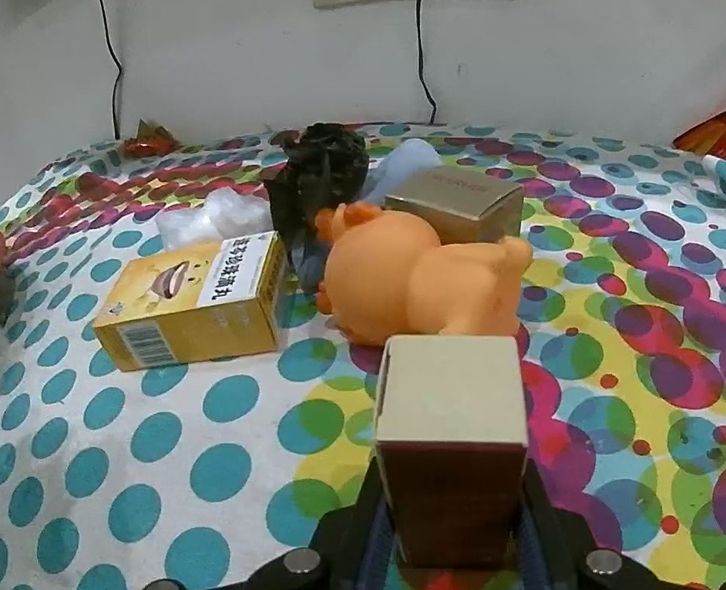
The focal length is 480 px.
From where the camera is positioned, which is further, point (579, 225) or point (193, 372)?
point (579, 225)

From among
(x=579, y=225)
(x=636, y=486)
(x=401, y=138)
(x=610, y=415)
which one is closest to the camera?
(x=636, y=486)

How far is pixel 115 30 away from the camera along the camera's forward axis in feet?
1.37

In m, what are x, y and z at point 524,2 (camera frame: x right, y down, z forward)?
(0.110, -0.227, 0.297)

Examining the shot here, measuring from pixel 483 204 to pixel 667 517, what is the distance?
132 millimetres

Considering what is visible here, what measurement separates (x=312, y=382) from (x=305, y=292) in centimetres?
5.7

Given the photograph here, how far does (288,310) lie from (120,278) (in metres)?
0.09

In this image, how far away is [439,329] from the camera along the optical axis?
5.86 inches

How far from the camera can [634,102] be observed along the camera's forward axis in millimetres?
311

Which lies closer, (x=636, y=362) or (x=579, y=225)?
(x=636, y=362)

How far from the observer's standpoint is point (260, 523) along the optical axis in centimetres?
13.8

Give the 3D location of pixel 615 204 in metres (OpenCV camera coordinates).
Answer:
(0.149, -0.058, 0.253)

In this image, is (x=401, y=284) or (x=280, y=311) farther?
(x=280, y=311)

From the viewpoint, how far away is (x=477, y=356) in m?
0.10

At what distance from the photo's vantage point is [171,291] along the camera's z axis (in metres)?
0.20

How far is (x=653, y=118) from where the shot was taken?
312mm

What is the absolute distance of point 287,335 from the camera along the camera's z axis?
20.6 centimetres

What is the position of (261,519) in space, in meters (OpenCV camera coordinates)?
(-0.035, 0.070, 0.139)

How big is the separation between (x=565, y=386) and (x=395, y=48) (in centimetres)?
31.5

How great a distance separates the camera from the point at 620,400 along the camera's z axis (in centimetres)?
14.7

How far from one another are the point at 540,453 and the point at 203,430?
0.12 m

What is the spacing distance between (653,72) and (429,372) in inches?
13.53

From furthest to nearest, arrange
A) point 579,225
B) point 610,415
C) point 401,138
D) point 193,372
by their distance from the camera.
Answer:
point 401,138 → point 579,225 → point 193,372 → point 610,415
